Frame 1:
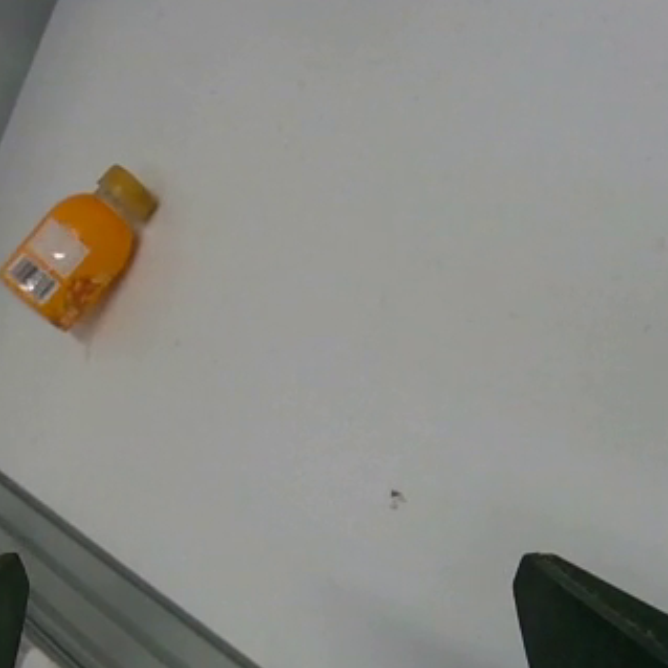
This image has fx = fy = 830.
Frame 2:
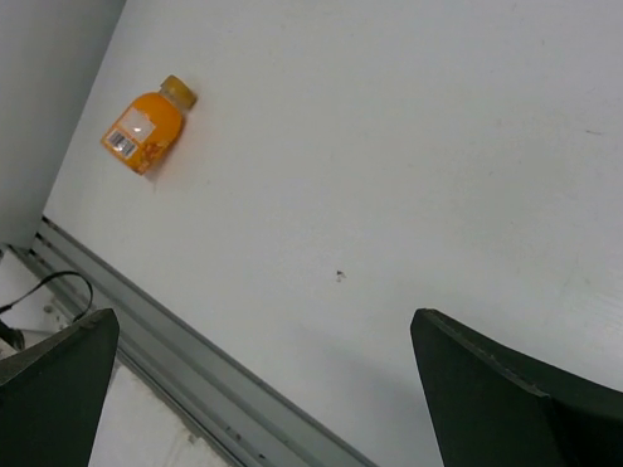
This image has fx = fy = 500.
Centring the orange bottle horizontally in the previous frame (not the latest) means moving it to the right.
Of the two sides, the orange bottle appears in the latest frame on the left.
